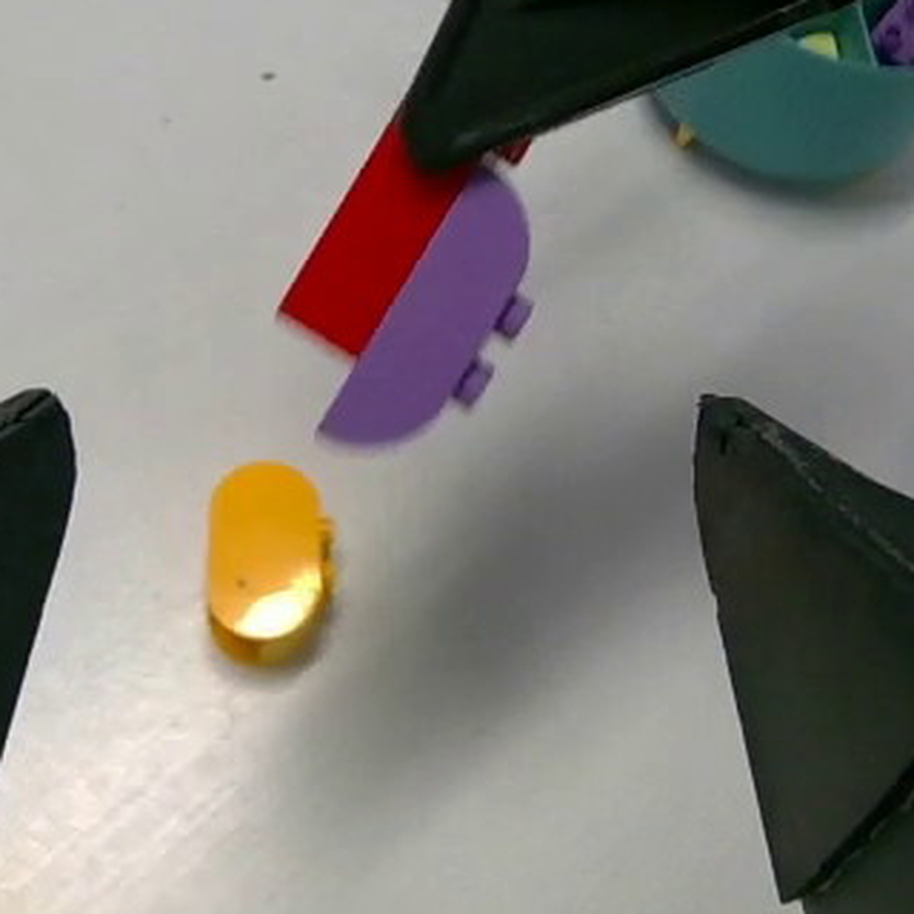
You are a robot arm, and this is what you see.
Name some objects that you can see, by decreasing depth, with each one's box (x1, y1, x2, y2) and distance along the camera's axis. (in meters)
yellow toy block: [206, 463, 337, 666]; 0.373 m
purple toy block: [320, 169, 531, 446]; 0.218 m

